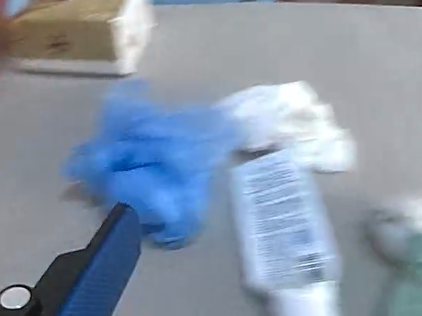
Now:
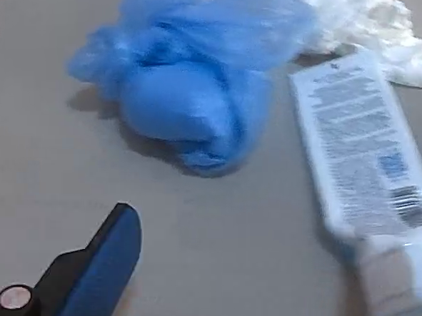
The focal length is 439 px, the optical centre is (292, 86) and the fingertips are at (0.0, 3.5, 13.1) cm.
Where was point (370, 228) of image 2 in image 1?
[282, 284]
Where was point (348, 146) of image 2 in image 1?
[270, 224]
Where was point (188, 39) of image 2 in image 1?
[148, 149]
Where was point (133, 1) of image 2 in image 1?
[107, 118]
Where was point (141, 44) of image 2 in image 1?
[113, 154]
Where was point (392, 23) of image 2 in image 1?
[311, 123]
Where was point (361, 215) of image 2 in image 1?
[276, 275]
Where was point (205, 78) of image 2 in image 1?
[162, 178]
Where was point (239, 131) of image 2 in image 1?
[187, 216]
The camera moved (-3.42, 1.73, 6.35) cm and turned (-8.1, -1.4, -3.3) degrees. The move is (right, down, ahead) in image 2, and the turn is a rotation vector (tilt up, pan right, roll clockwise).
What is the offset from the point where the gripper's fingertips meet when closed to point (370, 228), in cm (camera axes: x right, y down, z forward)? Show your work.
In image 1: (282, 284)
Lens distortion: too large to triangulate
Depth by eye ≈ 14.9 cm
Right of the camera ≈ 2.8 cm
Down from the camera ≈ 5.1 cm
Offset = (right, down, depth) - fingertips = (2.8, 5.1, 14.9) - (0.0, 3.5, 13.1) = (2.8, 1.6, 1.8) cm
Between the fingers? no
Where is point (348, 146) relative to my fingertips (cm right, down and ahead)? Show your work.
In image 1: (270, 224)
Lens distortion: small
Without the rotation = (270, 224) rotated by (8.1, 1.4, 3.3) degrees = (275, 157)
Parallax in x = 275 - 348 = -73 px
Pixels from centre = 275 - 292 = -17 px
Depth = (focal length * move right - pixels from centre * move ahead) / parallax = (439 * (-3.42) - (-17) * 6.35) / (-73) = (-1501.38 - (-107.95)) / (-73) = -1393.43 / (-73) = 19.1 cm
Right of the camera = (x - centre x) * depth / focal length = (348 - 292) * 19.1 / 439 = 2.4 cm
Down from the camera = (y - centre y) * depth / focal length = (146 - 86) * 19.1 / 439 = 2.6 cm
Offset = (right, down, depth) - fingertips = (2.4, 2.6, 19.1) - (0.0, 3.5, 13.1) = (2.4, -0.9, 6.0) cm
Between the fingers? no
